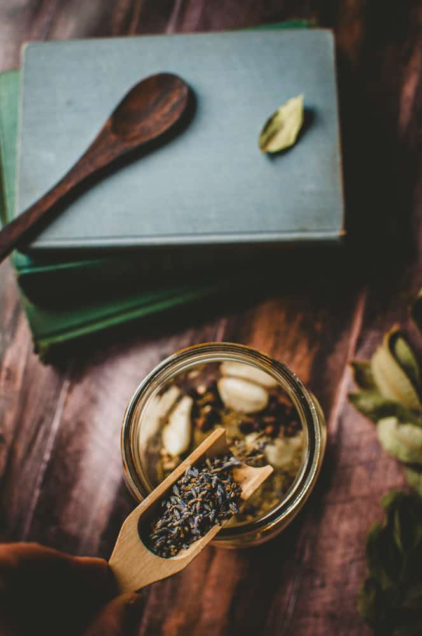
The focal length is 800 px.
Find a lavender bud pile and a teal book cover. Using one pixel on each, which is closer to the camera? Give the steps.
Lavender bud pile: pixel (195, 505), depth ≈ 34.4 cm
Teal book cover: pixel (194, 158), depth ≈ 45.4 cm
Comparison: 34.4 < 45.4
Closer to the camera: lavender bud pile
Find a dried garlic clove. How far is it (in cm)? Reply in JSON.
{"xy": [178, 428], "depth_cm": 42.1}
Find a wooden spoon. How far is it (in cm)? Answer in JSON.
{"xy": [130, 542], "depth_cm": 33.8}
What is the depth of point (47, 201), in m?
0.444
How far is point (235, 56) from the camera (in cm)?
46.7
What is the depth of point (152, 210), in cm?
45.0
